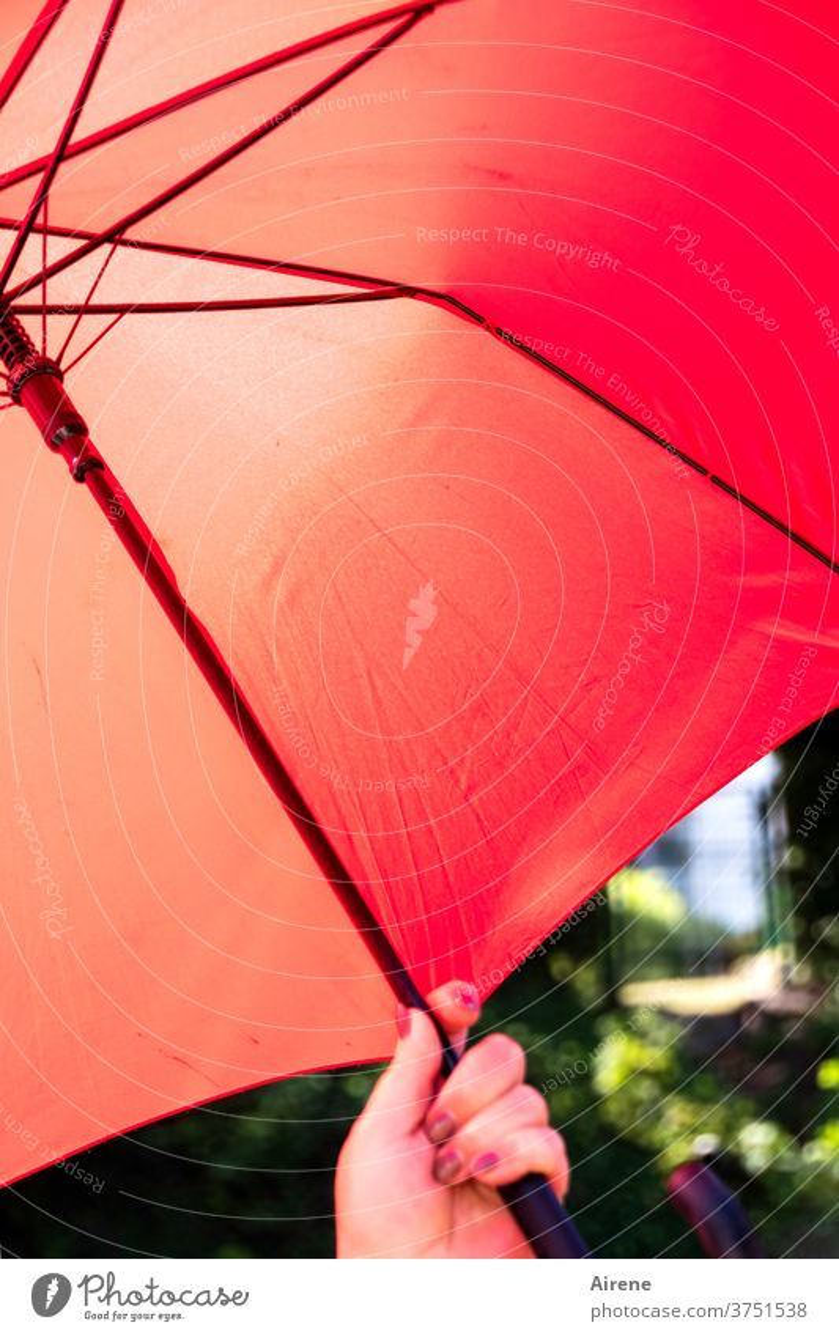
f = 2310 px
How far from the camera would you say the black umbrella handle near [531, 1195] is in inches? Answer in a sentence.
The estimated depth of the black umbrella handle near [531, 1195] from the camera is 37.7 inches.
Any idea how wide the black umbrella handle near [531, 1195] is in inches? Answer in a sentence.
The physical width of the black umbrella handle near [531, 1195] comes out to 0.8 inches.
